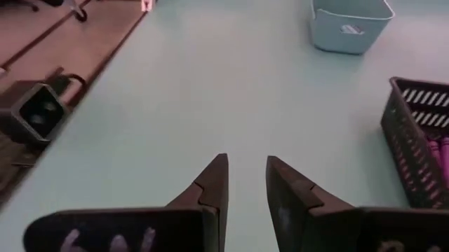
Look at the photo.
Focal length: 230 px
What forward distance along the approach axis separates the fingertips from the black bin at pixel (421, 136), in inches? about 2.6 inches
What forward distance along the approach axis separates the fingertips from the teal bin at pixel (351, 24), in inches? about 10.2 inches
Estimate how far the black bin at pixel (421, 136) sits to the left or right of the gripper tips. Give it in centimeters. right by 14.1 centimeters
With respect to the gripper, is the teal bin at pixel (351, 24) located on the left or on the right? right
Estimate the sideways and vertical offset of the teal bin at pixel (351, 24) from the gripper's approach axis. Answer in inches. right by 6.5 inches, up by 3.1 inches
